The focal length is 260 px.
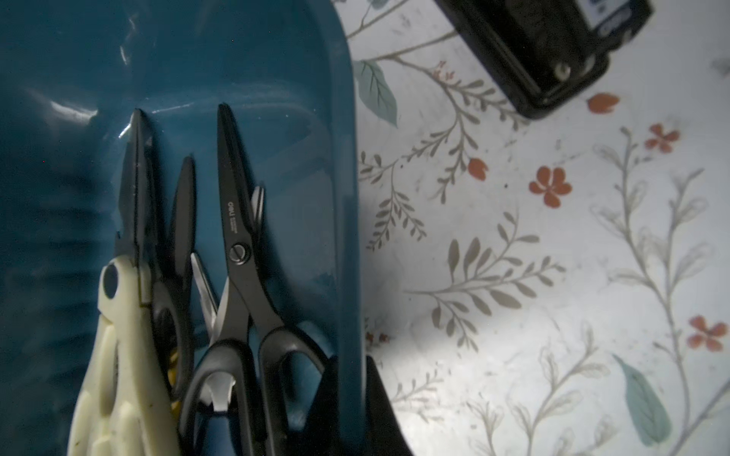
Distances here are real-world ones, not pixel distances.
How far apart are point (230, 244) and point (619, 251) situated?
0.17 m

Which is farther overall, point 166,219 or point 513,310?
point 166,219

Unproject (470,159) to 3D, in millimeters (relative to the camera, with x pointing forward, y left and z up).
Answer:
(120, -54, 29)

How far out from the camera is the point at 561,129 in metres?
0.12

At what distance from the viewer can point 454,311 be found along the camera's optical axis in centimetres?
12.0

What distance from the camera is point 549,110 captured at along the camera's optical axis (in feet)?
0.36

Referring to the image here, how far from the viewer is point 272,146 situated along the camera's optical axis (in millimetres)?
130

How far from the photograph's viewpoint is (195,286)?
0.13 meters

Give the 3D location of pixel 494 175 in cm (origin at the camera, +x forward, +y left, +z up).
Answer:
(11.9, -6.5, 2.1)

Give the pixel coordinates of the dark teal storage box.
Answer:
[237,60]

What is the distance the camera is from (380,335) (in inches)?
4.93

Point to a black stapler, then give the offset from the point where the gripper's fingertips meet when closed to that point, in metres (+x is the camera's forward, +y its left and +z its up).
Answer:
[534,52], offset (0.006, -0.066, 0.114)

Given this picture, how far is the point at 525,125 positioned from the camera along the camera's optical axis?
11.7 cm

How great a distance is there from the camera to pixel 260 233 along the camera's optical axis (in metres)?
0.13

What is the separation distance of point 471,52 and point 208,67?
0.420 ft

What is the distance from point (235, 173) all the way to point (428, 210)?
0.10 metres

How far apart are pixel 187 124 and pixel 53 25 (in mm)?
57
